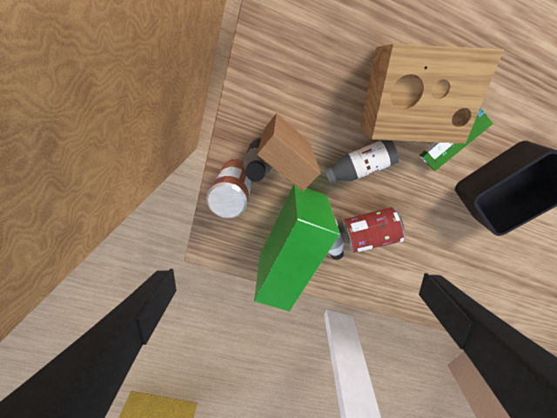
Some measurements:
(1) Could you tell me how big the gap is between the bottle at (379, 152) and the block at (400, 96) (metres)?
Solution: 0.007
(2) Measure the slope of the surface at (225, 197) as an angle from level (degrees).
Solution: 0
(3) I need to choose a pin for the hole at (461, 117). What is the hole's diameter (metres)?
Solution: 0.028
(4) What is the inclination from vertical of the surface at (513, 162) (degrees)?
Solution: 0
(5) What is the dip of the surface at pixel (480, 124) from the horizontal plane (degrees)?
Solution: 0
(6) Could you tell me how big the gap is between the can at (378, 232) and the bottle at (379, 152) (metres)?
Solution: 0.085
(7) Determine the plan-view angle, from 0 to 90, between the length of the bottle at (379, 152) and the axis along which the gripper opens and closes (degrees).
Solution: 26
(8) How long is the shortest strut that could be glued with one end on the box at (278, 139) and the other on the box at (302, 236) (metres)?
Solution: 0.058
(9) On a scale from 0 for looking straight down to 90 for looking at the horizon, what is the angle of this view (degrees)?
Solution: 30
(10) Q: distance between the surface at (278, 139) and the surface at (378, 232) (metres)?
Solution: 0.296
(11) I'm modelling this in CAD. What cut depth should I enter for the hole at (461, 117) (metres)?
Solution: 0.016
